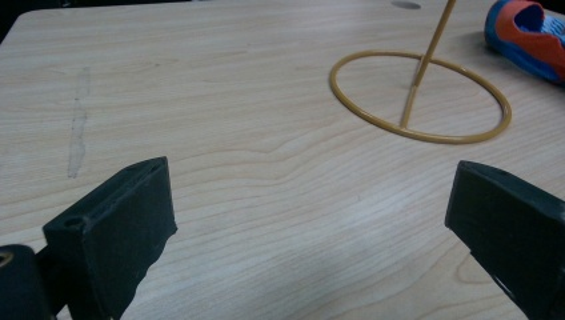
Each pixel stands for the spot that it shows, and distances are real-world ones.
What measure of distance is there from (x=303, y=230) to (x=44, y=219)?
0.14m

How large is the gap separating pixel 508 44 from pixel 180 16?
39.6cm

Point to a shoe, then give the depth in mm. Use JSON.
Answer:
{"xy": [527, 36], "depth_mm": 292}

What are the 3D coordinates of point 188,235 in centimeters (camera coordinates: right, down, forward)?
(-4.9, 3.9, 14.9)

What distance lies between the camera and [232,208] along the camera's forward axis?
0.16m

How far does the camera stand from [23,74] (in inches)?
10.25

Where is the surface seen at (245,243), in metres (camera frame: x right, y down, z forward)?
(-0.019, 0.042, 0.148)

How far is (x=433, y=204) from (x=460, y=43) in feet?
0.99

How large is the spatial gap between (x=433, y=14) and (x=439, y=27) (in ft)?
0.93

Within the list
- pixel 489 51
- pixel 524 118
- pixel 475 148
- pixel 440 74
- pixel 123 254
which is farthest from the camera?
pixel 489 51

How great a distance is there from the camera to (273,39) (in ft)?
1.14

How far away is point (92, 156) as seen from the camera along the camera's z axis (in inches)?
7.41

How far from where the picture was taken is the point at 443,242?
15.4cm

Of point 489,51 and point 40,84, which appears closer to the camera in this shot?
point 40,84

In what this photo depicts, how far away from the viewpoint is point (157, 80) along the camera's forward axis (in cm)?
26.2

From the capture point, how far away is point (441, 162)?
0.20 m

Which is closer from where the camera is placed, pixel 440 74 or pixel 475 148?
pixel 475 148

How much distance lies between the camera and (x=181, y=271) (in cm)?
13.5
